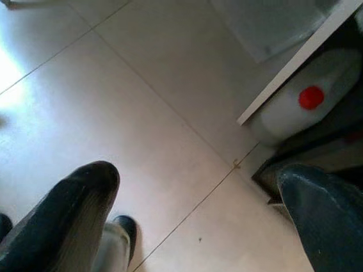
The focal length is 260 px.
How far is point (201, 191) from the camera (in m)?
0.70
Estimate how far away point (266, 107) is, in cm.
61.7
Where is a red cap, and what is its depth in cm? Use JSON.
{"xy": [312, 97], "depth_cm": 50.7}
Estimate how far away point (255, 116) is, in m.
0.68
